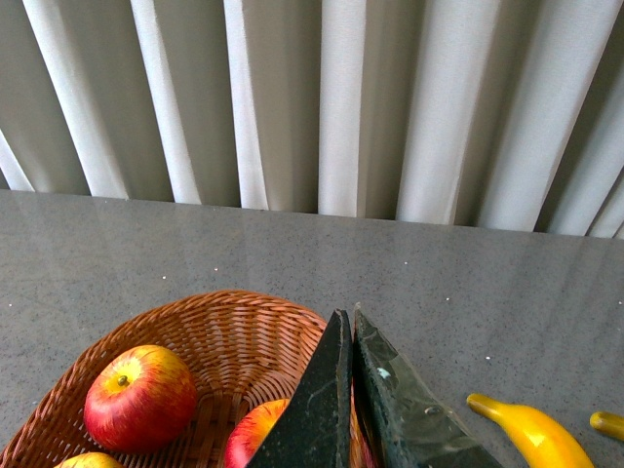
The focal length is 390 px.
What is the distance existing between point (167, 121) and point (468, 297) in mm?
480

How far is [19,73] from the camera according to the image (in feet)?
1.91

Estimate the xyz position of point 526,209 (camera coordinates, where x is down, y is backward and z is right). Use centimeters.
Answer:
(-4.6, -59.0, 32.9)

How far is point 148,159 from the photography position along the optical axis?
0.66 meters

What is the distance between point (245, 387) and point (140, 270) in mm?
258

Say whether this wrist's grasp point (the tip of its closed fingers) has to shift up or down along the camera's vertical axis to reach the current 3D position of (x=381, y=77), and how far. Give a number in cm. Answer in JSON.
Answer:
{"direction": "up", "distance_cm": 23.9}

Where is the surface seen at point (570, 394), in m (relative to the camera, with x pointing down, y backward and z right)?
(0.147, -0.366, 0.246)

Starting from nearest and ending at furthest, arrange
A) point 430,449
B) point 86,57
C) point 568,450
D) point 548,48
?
1. point 430,449
2. point 568,450
3. point 548,48
4. point 86,57

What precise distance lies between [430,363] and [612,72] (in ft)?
1.43

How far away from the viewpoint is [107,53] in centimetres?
55.2

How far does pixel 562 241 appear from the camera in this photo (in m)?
0.59

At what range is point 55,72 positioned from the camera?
54.2 centimetres

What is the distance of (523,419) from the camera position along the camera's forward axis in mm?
314

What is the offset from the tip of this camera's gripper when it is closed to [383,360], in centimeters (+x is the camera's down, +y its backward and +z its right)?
(0.3, 2.4, 0.6)

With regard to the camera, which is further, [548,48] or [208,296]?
[548,48]

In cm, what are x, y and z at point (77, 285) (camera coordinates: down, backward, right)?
(5.8, -48.9, -29.6)

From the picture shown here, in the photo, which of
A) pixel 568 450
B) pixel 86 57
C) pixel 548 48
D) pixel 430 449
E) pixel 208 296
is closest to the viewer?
pixel 430 449

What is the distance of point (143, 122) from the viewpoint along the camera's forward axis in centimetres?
62.3

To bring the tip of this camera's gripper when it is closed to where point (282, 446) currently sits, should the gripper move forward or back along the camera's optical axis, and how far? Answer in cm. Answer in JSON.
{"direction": "back", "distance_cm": 4.4}

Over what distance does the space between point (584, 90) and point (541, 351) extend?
0.32m

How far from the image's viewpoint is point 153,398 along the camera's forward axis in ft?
0.87

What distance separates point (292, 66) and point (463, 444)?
532mm

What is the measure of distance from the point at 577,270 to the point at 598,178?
138 millimetres

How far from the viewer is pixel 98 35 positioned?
53.5cm

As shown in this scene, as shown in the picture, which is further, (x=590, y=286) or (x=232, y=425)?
(x=590, y=286)

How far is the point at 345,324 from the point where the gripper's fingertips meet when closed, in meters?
0.01

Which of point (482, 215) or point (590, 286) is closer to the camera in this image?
point (590, 286)
